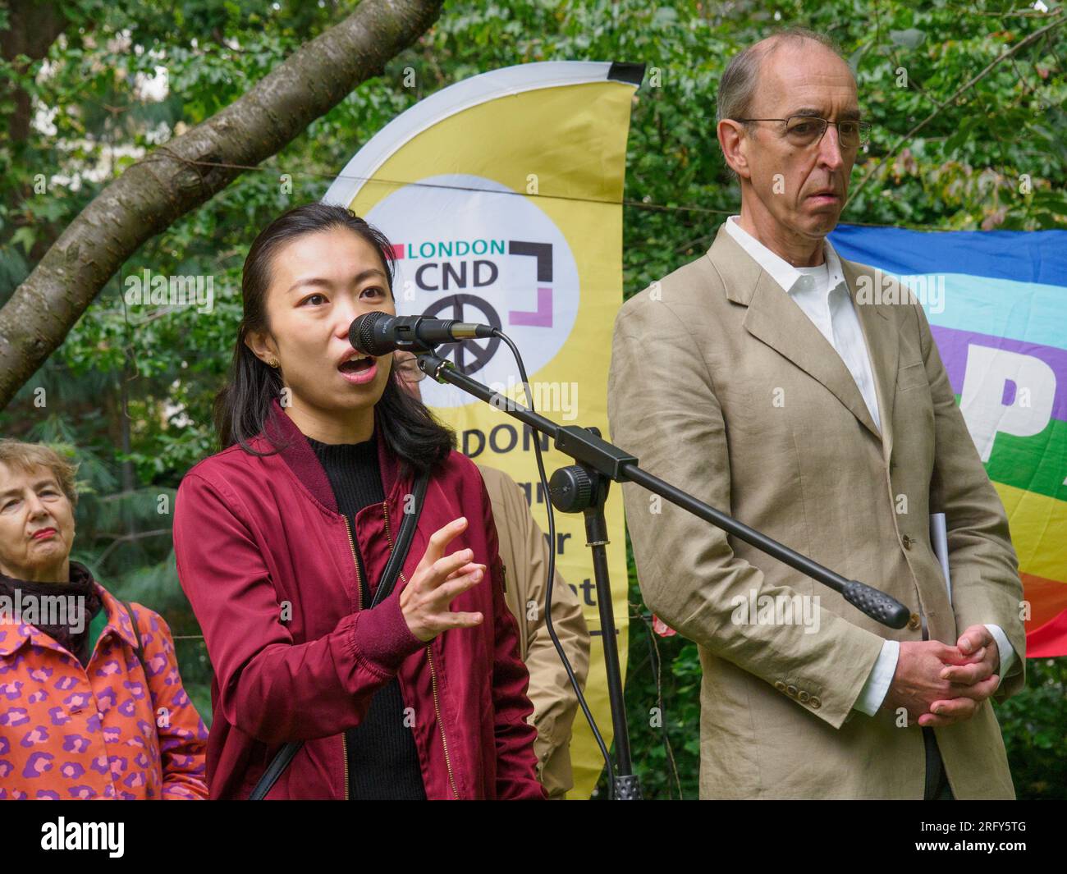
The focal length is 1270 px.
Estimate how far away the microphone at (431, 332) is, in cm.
186.2
